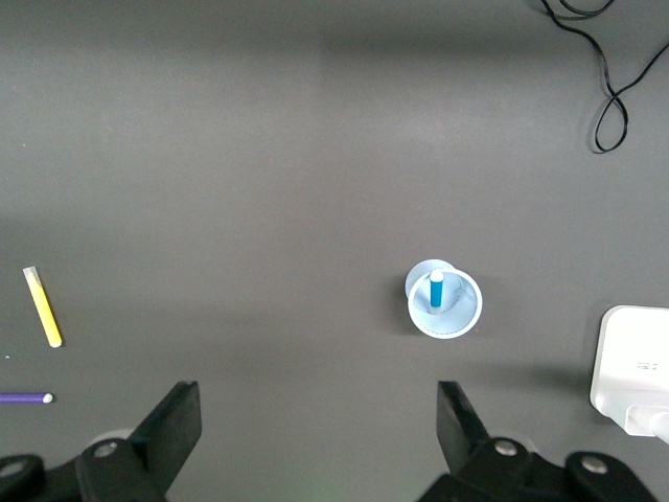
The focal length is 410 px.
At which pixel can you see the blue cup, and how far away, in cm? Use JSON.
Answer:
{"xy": [456, 316], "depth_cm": 54.7}

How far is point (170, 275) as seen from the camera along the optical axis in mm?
614

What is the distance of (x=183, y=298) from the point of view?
2.030ft

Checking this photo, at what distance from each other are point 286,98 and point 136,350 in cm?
45.2

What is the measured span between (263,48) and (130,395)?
57.2 cm

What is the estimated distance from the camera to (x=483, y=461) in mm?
100

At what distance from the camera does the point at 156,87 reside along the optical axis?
1.873 feet

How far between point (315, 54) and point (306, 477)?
64.6 centimetres

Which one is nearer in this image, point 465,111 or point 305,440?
point 465,111

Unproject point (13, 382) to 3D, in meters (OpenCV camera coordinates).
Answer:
(-0.532, 0.213, 0.658)

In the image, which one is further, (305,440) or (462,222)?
(305,440)

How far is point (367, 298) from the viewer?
1.975 ft

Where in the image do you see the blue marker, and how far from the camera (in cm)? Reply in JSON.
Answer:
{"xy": [436, 291], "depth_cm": 50.1}

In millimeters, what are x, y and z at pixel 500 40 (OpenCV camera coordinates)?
(218, -284, 536)

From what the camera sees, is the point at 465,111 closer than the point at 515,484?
No

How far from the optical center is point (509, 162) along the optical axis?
560 mm

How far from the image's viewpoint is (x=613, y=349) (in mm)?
579

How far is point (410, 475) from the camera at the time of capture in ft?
2.11

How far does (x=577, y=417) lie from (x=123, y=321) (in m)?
0.72
